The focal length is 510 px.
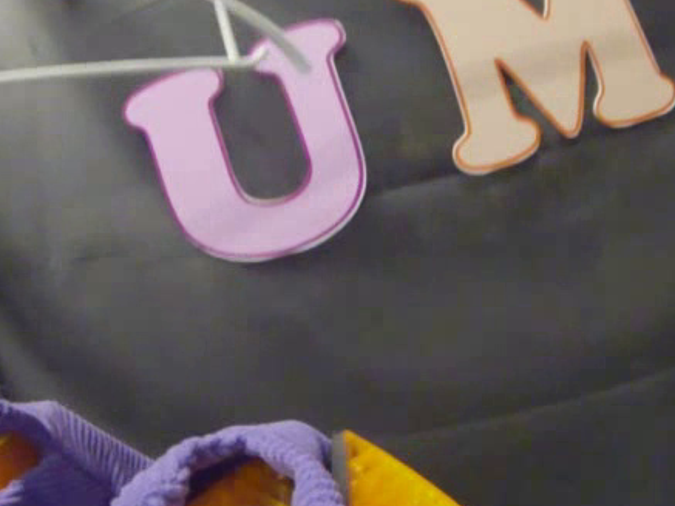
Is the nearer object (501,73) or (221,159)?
(501,73)

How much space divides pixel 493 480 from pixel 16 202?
0.777 m

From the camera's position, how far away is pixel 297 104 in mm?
557

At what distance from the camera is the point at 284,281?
1.914 ft

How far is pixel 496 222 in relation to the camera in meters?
0.554

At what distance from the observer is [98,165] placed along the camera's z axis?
0.594 m

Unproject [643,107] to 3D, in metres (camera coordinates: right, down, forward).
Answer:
(0.394, -0.205, 0.519)

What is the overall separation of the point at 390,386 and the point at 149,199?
1.316ft

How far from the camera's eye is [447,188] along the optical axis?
0.556m

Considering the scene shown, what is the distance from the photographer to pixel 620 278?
1.785 ft

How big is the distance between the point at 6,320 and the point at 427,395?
22.39 inches

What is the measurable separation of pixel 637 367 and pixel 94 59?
86.7 cm

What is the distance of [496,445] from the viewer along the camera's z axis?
572 millimetres

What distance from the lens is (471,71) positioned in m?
0.520

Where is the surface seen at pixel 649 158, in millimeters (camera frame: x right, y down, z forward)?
(397, -130, 527)

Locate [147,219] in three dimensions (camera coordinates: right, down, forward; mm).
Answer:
(-242, -47, 597)

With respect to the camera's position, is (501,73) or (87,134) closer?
(501,73)

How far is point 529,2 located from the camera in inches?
19.82

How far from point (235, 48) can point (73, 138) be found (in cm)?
26.6

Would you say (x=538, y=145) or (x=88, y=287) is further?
(x=88, y=287)

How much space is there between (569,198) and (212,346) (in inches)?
18.98
